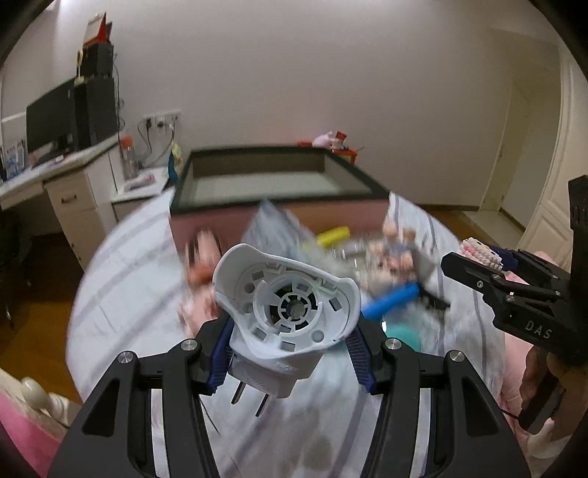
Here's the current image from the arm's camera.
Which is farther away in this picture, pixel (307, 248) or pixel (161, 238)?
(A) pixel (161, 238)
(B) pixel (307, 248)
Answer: (A)
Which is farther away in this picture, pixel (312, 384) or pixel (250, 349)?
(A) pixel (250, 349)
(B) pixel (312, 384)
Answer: (B)
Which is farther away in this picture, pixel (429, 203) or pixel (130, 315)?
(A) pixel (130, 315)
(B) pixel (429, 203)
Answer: (B)
